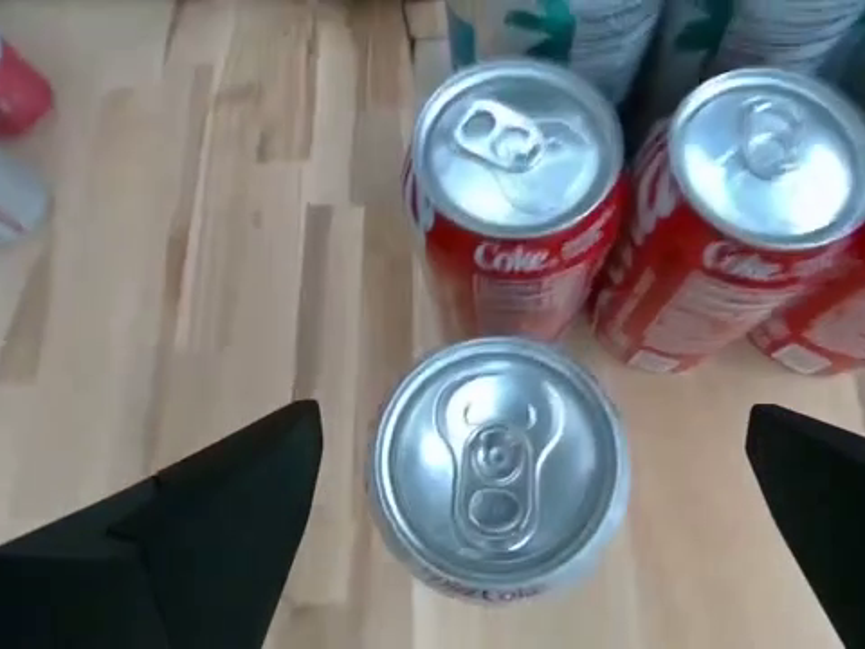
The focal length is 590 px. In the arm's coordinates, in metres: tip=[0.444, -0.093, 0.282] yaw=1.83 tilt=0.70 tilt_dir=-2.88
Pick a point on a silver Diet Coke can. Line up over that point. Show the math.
Silver Diet Coke can: pixel (500, 467)
Going straight down, the gripper lands at: (541, 441)
Offset right in the image ≈ -0.010 m
Offset up in the image ≈ -0.006 m
Image right, in the arm's axes = (cos(yaw), sin(yaw)) = (cos(1.83), sin(1.83)) = (-0.256, 0.967)
Image up, in the arm's axes = (-sin(yaw), cos(yaw)) = (-0.967, -0.256)
Move = offset right * image right + offset up * image up = -0.010 * (-0.256, 0.967) + (-0.006) * (-0.967, -0.256) = (0.008, -0.008) m
Goal = tip + move = (0.444, -0.093) + (0.008, -0.008) = (0.452, -0.101) m
Length of the move = sqrt(0.008^2 + (-0.008)^2) = 0.011 m
Lined up to begin with (within 0.02 m)? 0.011 < 0.02, so yes
